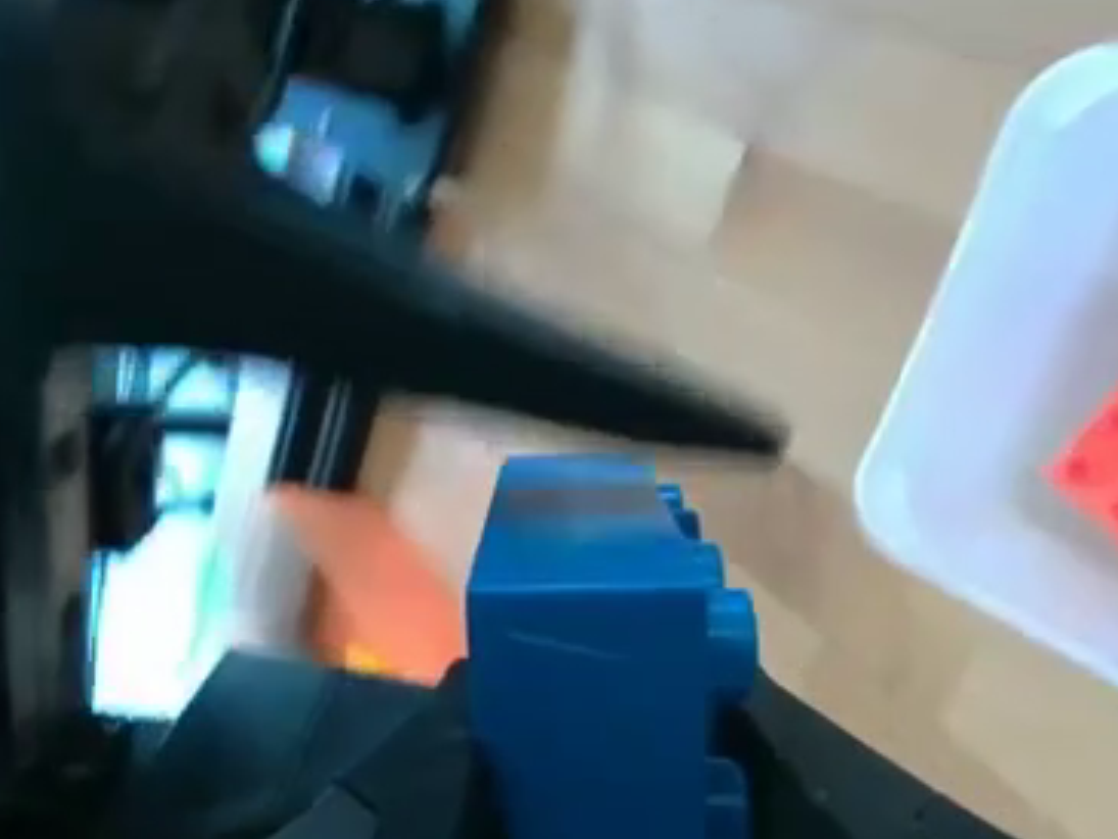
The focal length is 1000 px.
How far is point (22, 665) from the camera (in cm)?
12.4
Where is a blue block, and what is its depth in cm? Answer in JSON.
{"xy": [614, 644], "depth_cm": 8.4}
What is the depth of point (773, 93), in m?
0.37
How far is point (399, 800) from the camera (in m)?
0.07
